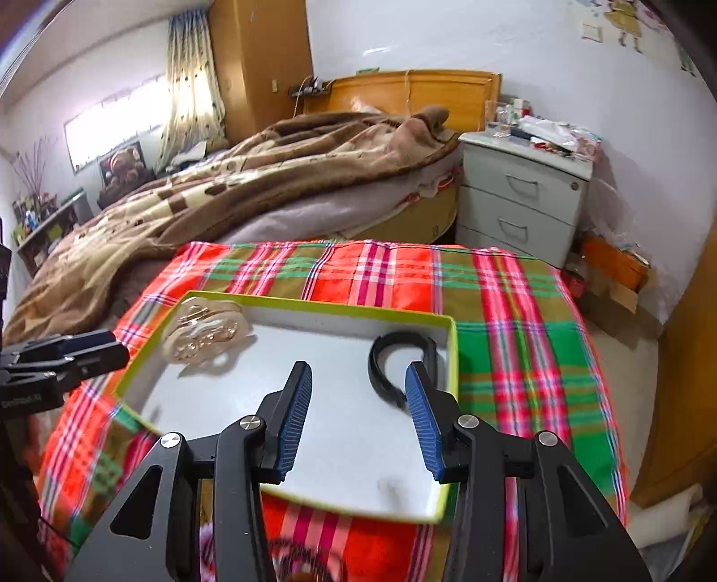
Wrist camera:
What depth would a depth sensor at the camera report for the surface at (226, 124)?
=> 189.4 cm
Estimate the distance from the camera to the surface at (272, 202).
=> 53.8 cm
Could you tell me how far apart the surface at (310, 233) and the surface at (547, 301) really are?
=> 47.5 cm
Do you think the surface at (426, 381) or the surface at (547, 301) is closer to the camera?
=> the surface at (426, 381)
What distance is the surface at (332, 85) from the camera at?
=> 140.1 cm
